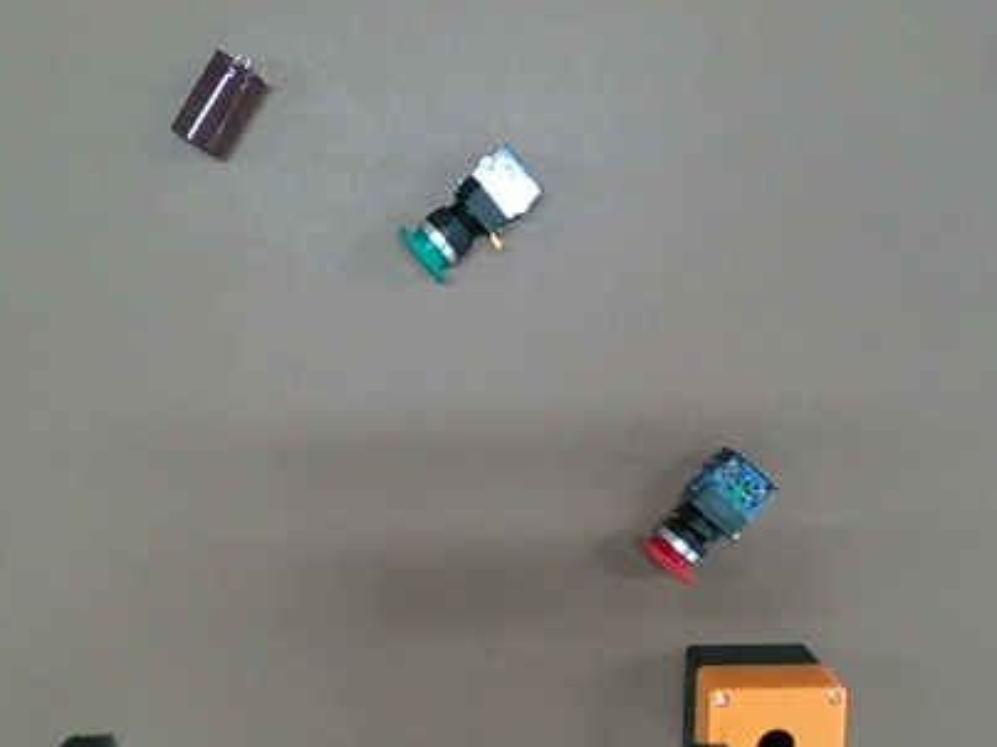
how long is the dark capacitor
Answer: around 5.3 centimetres
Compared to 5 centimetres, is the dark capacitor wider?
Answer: no
